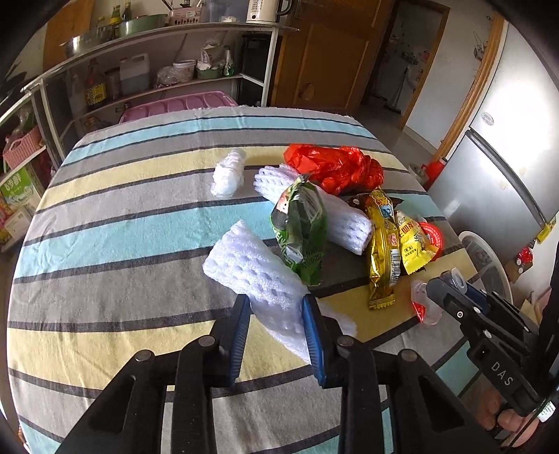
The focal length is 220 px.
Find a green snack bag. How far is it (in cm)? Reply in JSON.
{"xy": [297, 216], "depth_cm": 13.3}
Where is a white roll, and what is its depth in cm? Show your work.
Pixel: (239, 261)
Opposite edges: (253, 312), (292, 270)
Apparent size = √((292 - 253)² + (312 - 270)²) = 57 px
True size ≈ 3.3 cm
Depth = focal length · true size / apparent size = 220 · 3.3 / 57 = 12.7 cm
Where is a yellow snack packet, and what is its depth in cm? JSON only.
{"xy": [418, 251], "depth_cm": 15.5}
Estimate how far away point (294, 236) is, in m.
0.134
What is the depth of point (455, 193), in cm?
62.0
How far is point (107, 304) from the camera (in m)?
0.122
